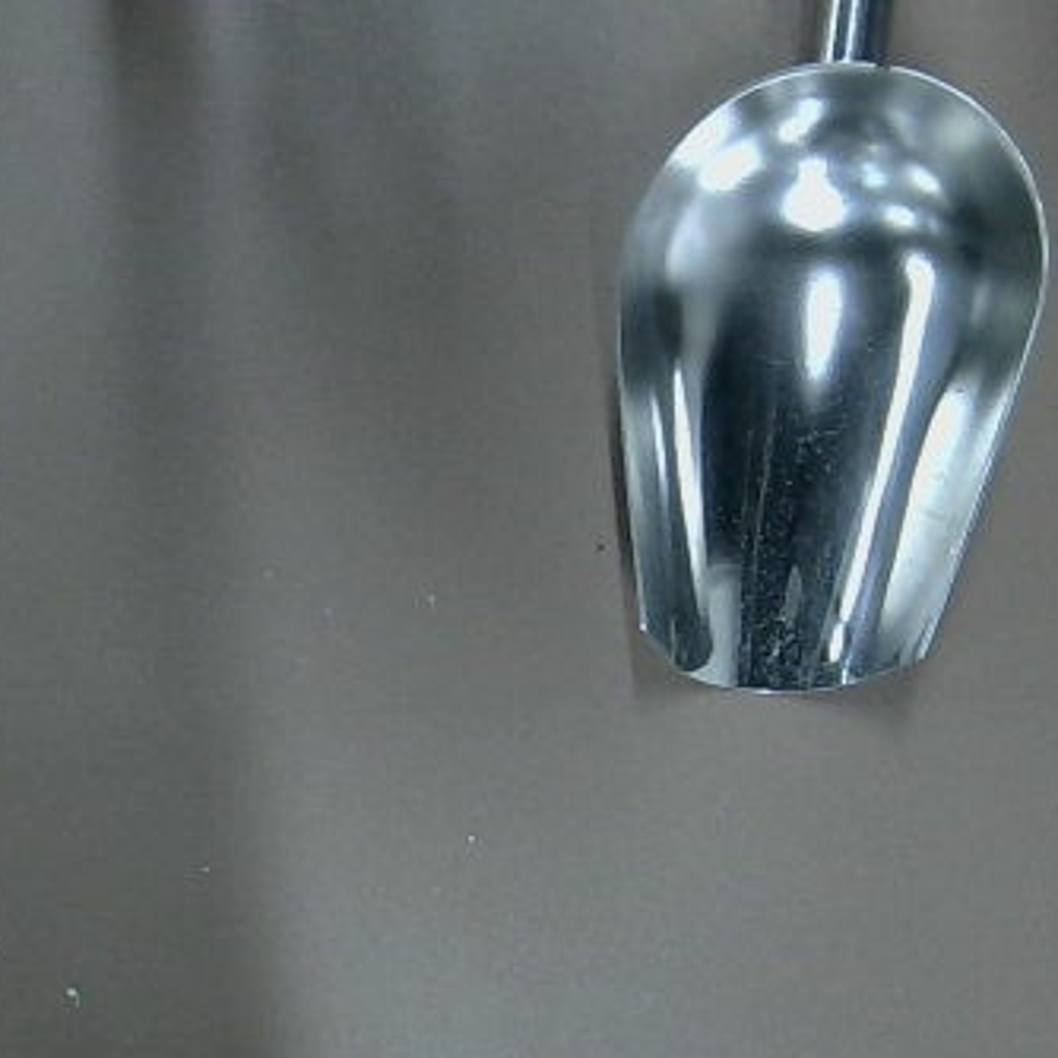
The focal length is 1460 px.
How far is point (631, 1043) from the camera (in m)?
0.377
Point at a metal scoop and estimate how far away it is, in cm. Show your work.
Position in the image: (834, 264)
Edge pixels: (712, 683), (895, 66)
Span in the image = sqrt((895 - 712)^2 + (683 - 66)^2) = 644 px
Real span ≈ 14.8 cm
Distance from the camera = focal length * real span / span in the image = 1460 * 14.8 / 644 = 33.6 cm
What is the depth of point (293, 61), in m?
0.385
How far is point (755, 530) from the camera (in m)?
0.355
